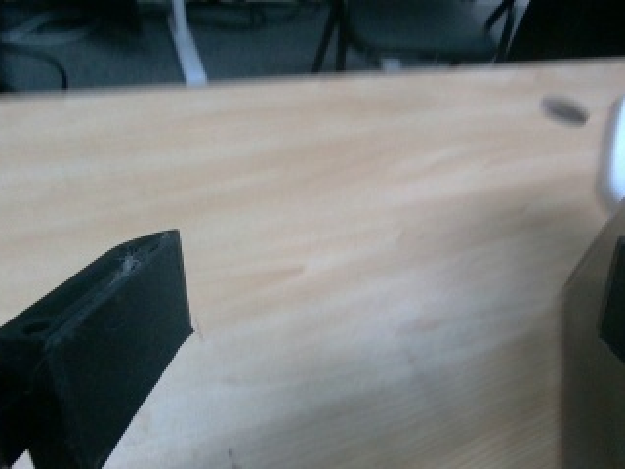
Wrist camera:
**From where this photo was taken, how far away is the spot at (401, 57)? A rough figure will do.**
around 91cm

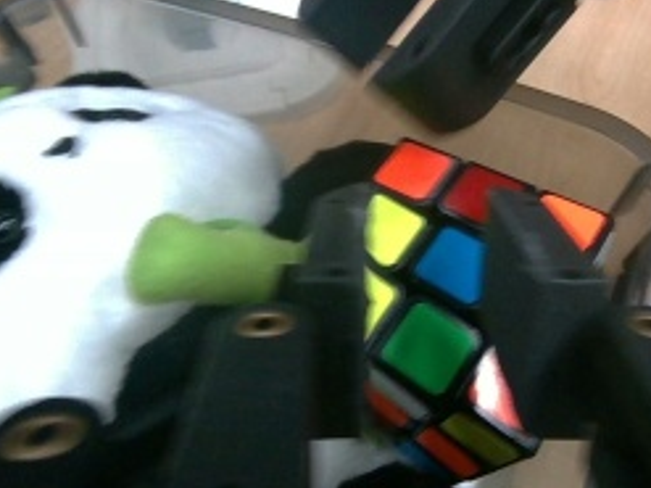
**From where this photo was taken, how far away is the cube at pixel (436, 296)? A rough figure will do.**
around 11cm

